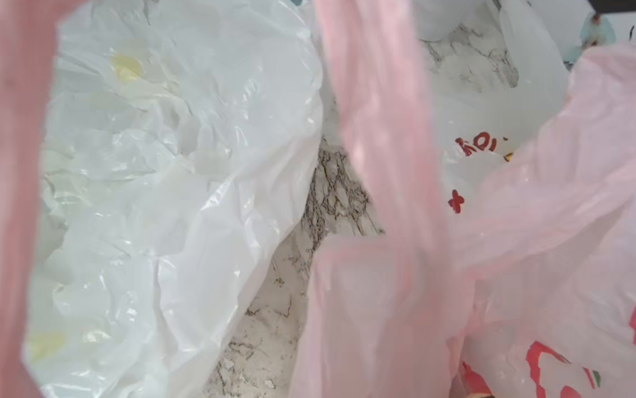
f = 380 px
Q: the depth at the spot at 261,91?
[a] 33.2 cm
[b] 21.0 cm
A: b
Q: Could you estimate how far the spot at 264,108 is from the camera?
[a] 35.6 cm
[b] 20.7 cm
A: b
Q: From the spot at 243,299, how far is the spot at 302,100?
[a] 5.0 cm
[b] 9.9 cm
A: b
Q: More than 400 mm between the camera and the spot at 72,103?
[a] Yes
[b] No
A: b
